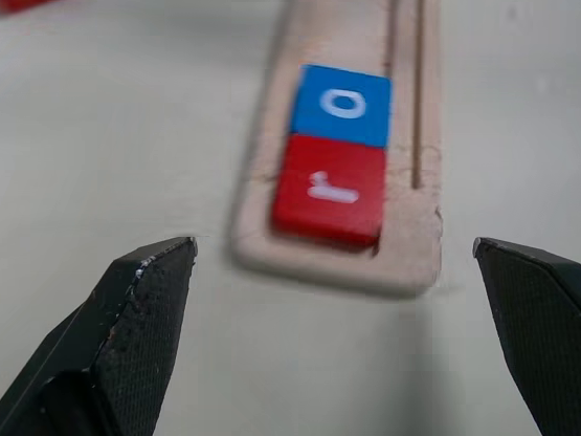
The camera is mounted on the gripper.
[request] Which of pixel (223, 149) or pixel (146, 411) is the shorter distance from the camera?
[reply] Pixel (146, 411).
[request] From where this photo was taken, how far away is pixel (251, 180)?
[reply] 11.5 cm.
[request] distance from camera to pixel (151, 278)?
[reply] 7.5 cm.
